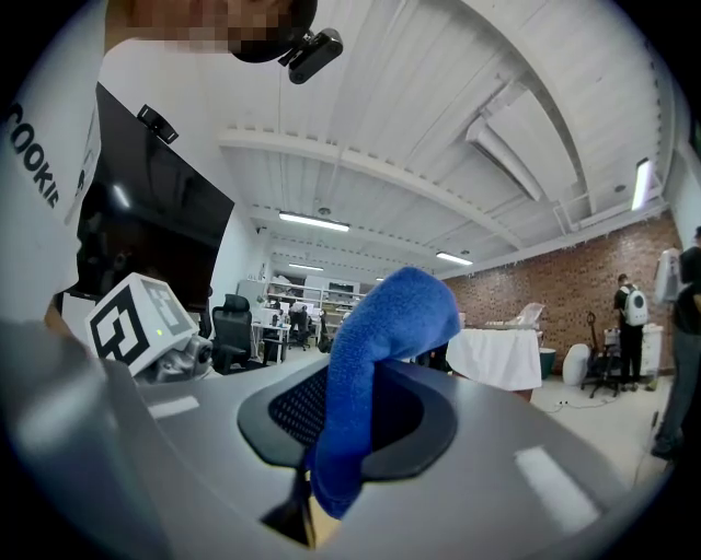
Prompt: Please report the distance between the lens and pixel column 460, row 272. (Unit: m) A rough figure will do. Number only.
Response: 4.27

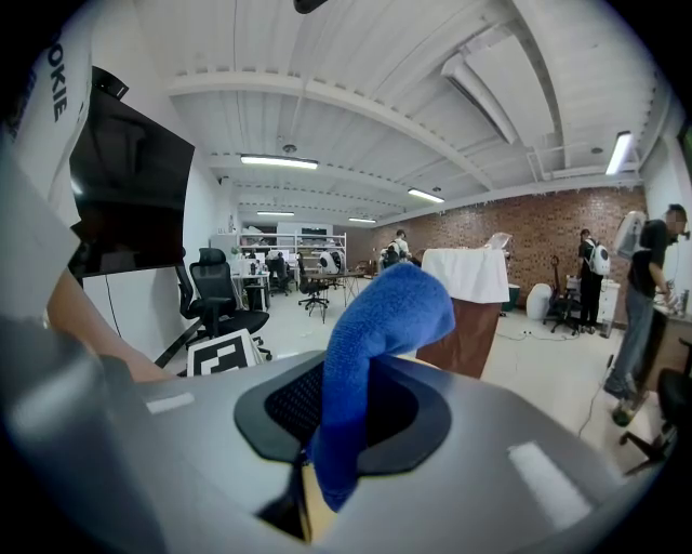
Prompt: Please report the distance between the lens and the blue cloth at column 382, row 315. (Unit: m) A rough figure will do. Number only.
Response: 0.08

